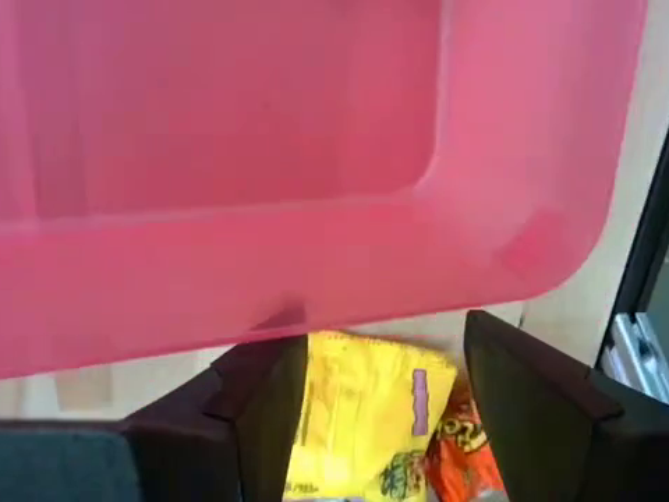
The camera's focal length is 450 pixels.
the orange packet seen at (467, 446) in-plane TCP correction (inches; count right and down as positive): 1.5, 3.1
forward reach from the jaw tips to the yellow packet seen at (361, 427) (inches): 1.5
fingertips to the orange packet seen at (467, 446) along approach axis (inches): 1.9
hand lateral shift for the yellow packet seen at (361, 427) (inches; use signs: + is right): -0.2
